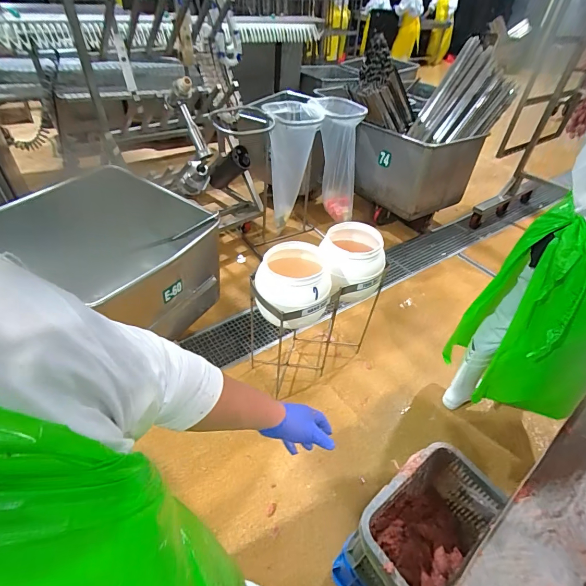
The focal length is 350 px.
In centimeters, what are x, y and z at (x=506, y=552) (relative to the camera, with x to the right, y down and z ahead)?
(40.6, 49.3, 67.3)

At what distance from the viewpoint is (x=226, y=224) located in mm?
2291

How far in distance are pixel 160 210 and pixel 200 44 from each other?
3.693ft

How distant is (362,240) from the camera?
4.641ft

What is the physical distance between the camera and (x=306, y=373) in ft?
5.55

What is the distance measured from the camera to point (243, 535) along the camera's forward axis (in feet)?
4.00

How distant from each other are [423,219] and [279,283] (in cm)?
183.6

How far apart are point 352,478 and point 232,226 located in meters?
1.70

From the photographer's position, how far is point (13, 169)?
2243 millimetres

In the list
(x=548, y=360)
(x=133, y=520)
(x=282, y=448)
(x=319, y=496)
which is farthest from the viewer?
(x=282, y=448)

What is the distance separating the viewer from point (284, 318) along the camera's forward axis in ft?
3.95

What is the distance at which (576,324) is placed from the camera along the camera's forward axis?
43.41 inches

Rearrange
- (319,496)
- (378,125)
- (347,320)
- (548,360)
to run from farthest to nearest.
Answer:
(378,125) > (347,320) > (319,496) > (548,360)

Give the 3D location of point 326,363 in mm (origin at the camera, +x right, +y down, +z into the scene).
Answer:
(164, 351, 1757)

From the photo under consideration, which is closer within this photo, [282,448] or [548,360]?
[548,360]

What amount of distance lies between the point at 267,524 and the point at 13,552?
1310mm

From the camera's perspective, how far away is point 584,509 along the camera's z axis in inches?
28.87

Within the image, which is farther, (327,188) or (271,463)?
(327,188)

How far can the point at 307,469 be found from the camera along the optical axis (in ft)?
4.55

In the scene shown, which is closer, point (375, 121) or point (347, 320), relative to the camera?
point (347, 320)

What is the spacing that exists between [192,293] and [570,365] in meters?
1.40

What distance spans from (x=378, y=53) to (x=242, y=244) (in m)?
1.43

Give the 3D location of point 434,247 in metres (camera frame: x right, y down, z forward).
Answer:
(1.056, -0.342, 2.651)
